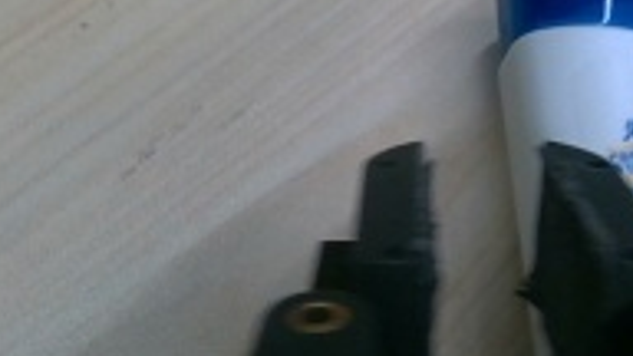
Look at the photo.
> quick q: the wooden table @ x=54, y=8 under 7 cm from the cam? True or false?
false
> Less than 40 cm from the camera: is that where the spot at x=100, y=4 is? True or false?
true
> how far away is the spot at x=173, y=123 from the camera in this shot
roughly 15.7 cm
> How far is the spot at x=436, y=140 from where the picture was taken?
roughly 15.3 cm
